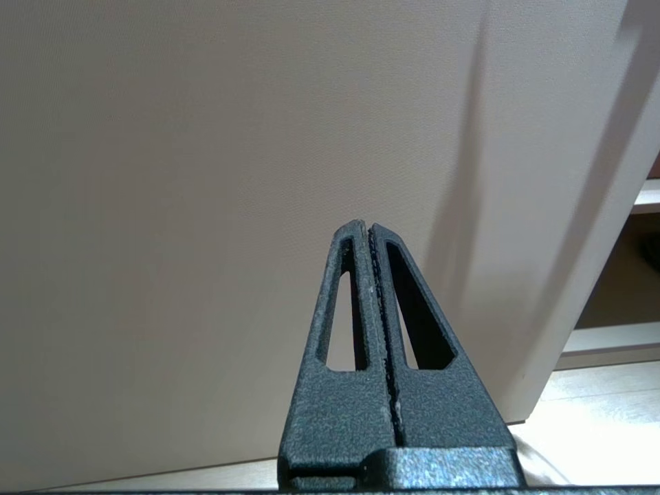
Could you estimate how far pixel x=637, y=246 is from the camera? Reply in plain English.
Roughly 107 centimeters from the viewpoint.

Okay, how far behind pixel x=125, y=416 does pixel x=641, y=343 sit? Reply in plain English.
My estimate is 22 centimeters.

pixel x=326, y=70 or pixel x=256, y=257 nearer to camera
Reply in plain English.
Pixel x=326, y=70, it seems.

